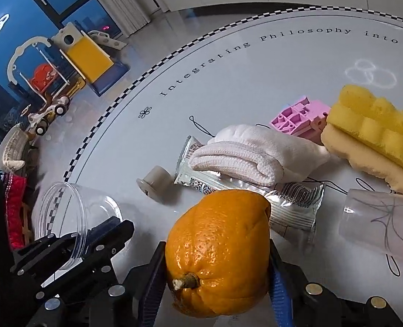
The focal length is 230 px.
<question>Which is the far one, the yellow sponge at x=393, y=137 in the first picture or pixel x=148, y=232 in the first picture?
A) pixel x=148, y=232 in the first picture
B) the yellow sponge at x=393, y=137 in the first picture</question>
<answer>A)</answer>
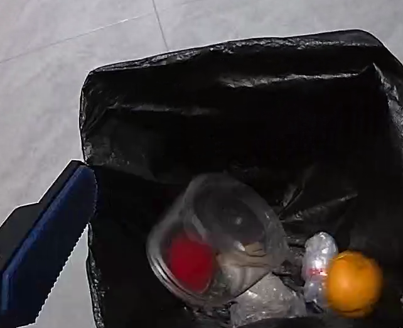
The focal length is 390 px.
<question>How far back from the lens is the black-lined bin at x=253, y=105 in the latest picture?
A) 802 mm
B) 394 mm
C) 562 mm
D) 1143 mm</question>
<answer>B)</answer>
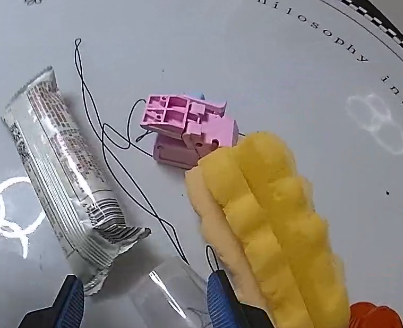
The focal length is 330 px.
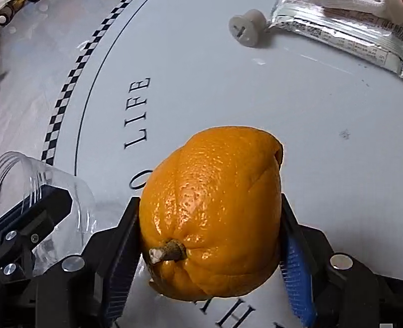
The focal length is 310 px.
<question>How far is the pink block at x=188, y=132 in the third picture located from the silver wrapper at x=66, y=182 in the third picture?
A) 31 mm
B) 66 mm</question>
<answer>B)</answer>
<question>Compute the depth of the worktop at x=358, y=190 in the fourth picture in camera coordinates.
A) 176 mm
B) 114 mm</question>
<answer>A)</answer>
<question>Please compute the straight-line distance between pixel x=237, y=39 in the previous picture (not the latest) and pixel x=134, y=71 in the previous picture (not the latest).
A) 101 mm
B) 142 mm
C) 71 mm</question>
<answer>A)</answer>
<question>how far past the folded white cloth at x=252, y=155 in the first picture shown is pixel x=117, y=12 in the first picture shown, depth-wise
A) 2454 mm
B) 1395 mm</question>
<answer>A)</answer>
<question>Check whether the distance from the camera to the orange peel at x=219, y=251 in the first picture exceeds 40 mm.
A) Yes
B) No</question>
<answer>A)</answer>
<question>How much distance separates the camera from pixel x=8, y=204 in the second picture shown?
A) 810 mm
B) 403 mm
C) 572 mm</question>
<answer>C)</answer>
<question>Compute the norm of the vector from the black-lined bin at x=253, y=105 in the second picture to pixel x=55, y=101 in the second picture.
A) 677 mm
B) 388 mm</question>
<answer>B)</answer>
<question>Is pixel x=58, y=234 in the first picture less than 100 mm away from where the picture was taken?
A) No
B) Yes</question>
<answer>A)</answer>
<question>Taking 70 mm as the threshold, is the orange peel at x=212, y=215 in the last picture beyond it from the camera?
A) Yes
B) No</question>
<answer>A)</answer>
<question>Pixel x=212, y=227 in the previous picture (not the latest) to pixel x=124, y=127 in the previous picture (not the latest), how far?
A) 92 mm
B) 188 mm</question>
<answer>A)</answer>
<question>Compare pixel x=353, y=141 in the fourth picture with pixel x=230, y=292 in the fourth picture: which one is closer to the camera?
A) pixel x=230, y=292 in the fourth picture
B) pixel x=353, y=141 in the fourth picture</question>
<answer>A)</answer>
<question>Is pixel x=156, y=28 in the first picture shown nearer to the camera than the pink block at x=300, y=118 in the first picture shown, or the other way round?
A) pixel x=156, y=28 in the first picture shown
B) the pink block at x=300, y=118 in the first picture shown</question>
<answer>B)</answer>
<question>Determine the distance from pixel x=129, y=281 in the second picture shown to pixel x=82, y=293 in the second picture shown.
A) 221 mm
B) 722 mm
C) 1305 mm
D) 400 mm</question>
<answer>A)</answer>
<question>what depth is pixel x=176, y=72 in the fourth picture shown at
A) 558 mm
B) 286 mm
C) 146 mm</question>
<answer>B)</answer>
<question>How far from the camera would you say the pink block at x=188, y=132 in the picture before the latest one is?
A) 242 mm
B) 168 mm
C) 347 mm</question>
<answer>B)</answer>
